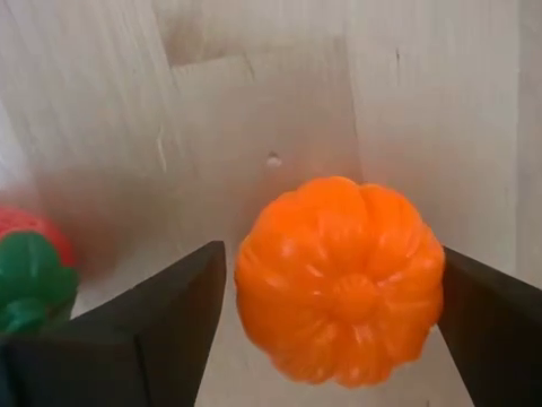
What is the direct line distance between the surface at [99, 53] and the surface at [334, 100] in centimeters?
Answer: 6.5
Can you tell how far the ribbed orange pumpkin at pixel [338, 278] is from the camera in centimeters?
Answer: 8.4
